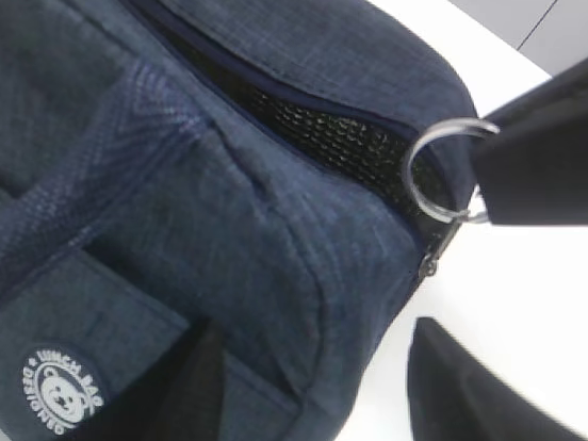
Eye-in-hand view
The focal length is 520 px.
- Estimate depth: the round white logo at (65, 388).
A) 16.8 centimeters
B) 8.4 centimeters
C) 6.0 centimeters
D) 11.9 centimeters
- A
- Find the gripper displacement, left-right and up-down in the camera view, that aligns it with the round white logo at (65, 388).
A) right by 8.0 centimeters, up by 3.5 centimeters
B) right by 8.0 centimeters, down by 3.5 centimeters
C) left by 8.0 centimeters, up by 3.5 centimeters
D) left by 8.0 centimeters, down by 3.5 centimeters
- D
